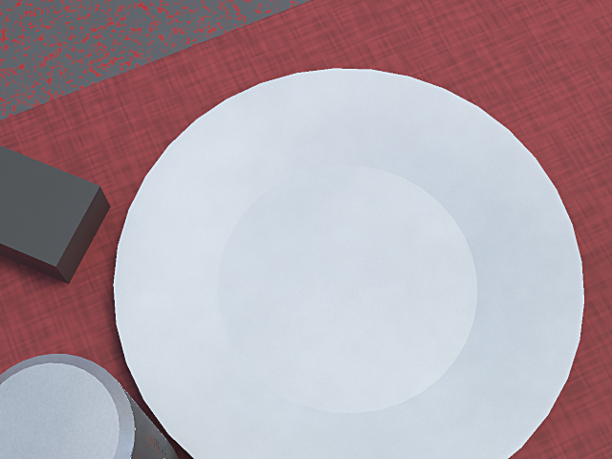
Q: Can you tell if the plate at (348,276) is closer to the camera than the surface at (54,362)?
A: no
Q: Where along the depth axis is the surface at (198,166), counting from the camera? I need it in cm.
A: 47.1 cm
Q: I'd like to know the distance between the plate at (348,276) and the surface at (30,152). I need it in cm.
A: 17.0 cm
